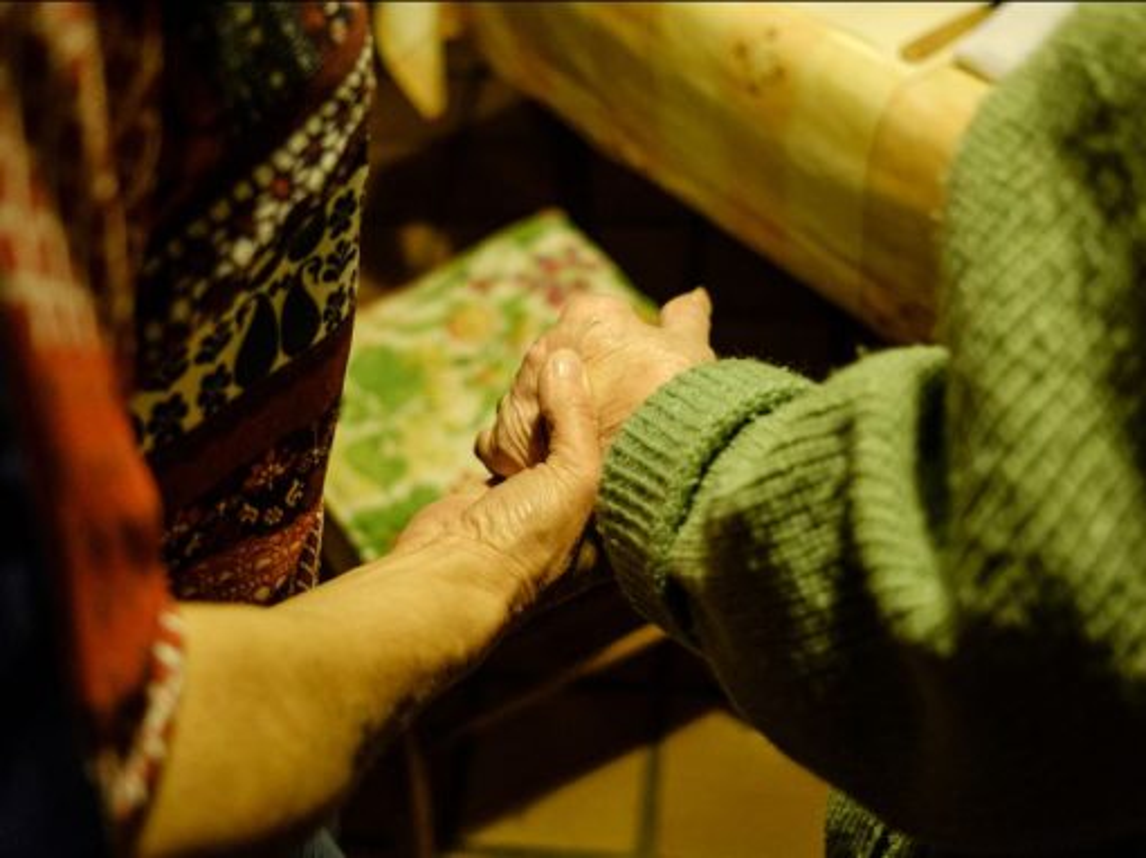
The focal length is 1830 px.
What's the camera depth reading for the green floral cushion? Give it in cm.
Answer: The image puts the green floral cushion at a depth of 137 cm.
